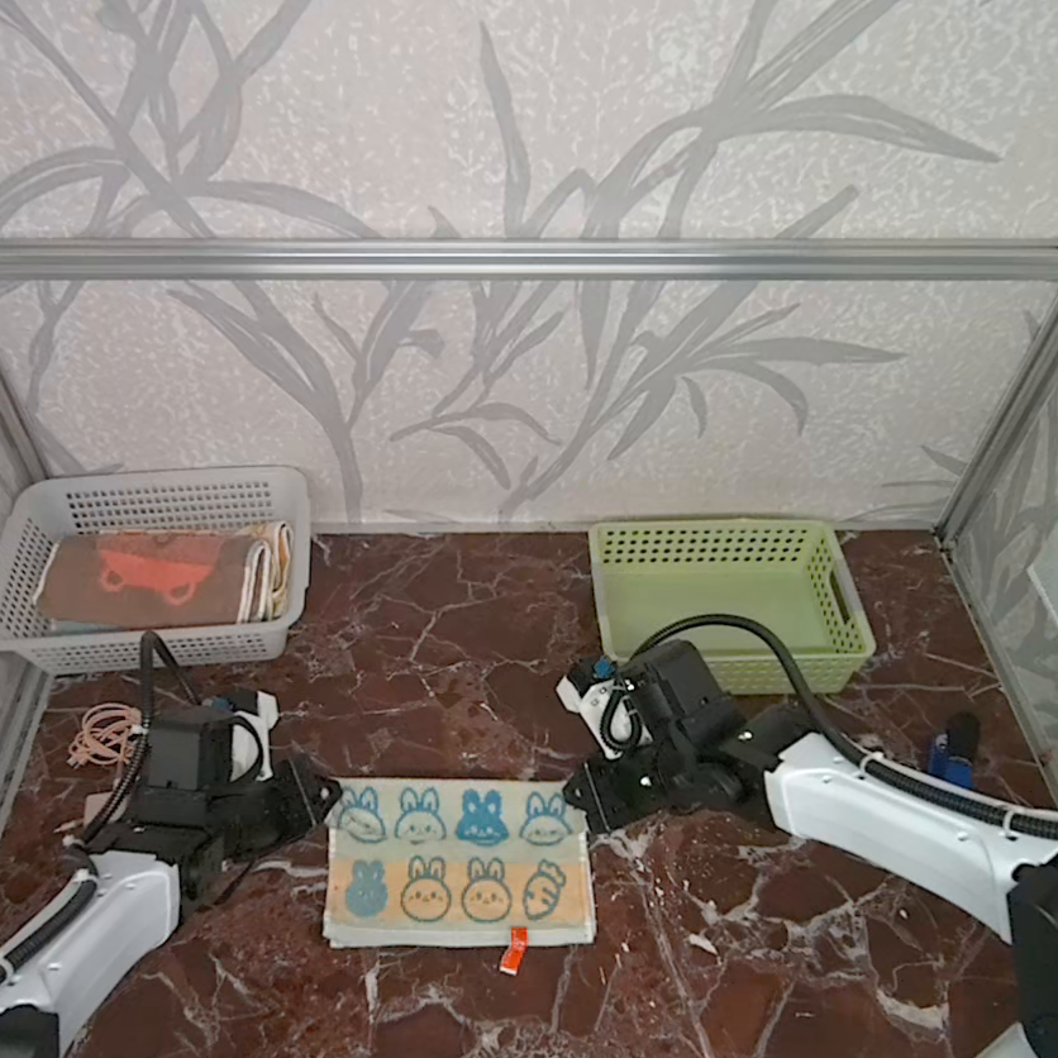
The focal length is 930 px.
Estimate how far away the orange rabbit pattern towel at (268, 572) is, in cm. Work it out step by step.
Actual size ≈ 12.3 cm
Edge pixels: (263, 621), (272, 522)
Size in the image = √((272 − 263)² + (621 − 522)²) = 99 px
Depth = focal length × actual size ÷ size in the image = 930 × 12.3 ÷ 99 = 115.5 cm
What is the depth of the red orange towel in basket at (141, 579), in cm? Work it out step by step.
Actual size ≈ 24.6 cm
Edge pixels: (39, 579), (243, 579)
Size in the image = 243 − 39 = 204 px
Depth = focal length × actual size ÷ size in the image = 930 × 24.6 ÷ 204 = 112.1 cm
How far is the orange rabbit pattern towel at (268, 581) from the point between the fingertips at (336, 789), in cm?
31.0
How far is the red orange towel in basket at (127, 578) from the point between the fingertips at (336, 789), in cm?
40.6
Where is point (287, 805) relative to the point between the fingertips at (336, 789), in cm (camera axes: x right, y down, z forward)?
-2.7, -0.5, -10.0
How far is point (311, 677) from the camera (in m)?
1.104
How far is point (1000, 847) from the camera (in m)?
0.499
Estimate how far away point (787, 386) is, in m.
1.128
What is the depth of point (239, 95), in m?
0.870
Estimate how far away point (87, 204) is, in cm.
94.6
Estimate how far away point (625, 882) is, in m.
0.935
